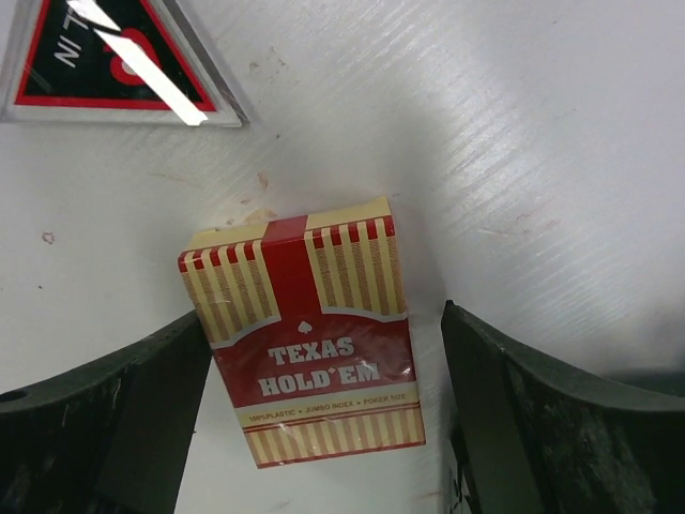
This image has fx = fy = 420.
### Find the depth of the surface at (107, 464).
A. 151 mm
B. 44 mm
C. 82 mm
C

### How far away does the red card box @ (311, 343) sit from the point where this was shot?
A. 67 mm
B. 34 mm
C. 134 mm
C

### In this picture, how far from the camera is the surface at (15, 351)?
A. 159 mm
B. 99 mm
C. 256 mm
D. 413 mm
A

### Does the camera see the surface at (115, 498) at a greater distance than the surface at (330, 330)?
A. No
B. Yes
A

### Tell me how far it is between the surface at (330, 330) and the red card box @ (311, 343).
8 mm

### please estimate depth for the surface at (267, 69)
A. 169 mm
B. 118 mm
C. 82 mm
B

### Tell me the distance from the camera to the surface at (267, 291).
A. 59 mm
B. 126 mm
B

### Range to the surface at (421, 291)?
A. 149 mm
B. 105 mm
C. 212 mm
A

